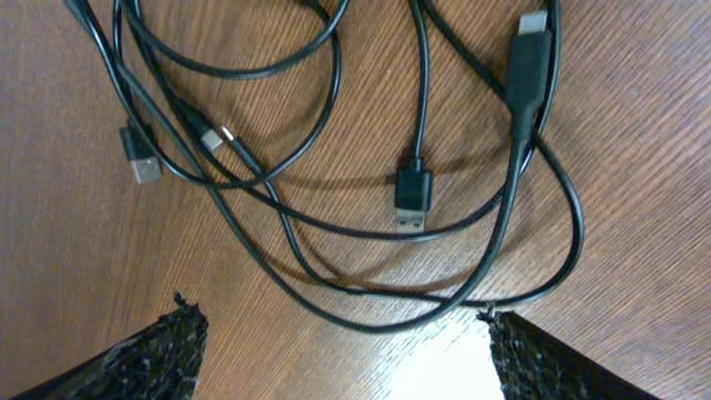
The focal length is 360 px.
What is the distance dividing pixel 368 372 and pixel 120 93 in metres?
0.19

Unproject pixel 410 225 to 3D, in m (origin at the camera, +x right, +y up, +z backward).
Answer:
(0.023, -0.010, -0.153)

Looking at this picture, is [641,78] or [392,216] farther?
[392,216]

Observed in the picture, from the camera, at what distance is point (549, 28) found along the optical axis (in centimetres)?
11.8

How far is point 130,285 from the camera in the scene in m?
0.23

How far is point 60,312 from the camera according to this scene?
0.899ft

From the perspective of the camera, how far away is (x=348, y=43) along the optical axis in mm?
140

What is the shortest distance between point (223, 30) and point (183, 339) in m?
0.13

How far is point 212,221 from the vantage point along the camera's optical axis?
0.635ft

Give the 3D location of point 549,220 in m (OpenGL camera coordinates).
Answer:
(0.076, -0.008, -0.140)

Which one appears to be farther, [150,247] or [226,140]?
[150,247]

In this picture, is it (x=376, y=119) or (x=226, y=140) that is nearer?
(x=376, y=119)

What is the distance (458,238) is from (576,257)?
4.4 cm

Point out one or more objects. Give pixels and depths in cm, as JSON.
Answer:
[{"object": "long flat plug", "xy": [531, 61], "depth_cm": 11.6}, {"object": "USB plug", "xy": [413, 202], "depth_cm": 14.6}]

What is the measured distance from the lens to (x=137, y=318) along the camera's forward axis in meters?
0.25

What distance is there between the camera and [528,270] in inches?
5.90

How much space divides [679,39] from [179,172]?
19.5 centimetres

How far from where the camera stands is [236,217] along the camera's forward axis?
187 millimetres
